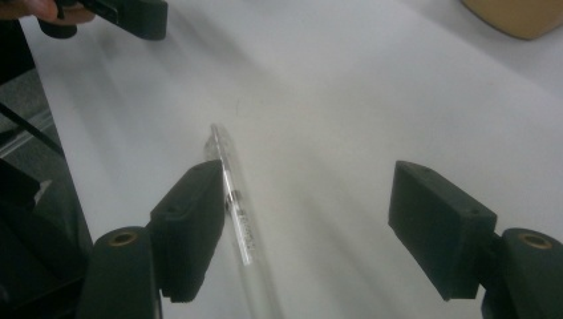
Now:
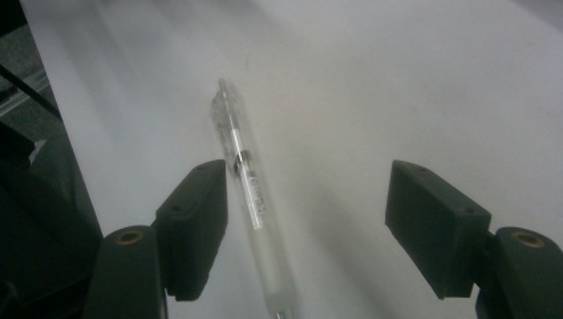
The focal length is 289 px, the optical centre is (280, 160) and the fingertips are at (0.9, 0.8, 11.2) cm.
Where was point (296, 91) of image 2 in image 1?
[282, 132]
